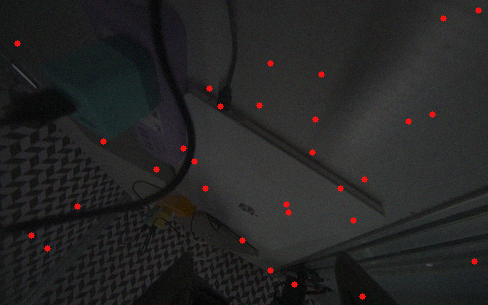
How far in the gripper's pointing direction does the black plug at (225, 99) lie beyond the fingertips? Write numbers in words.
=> eight centimetres
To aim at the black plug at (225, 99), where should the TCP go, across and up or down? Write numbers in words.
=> two centimetres to the left and six centimetres up
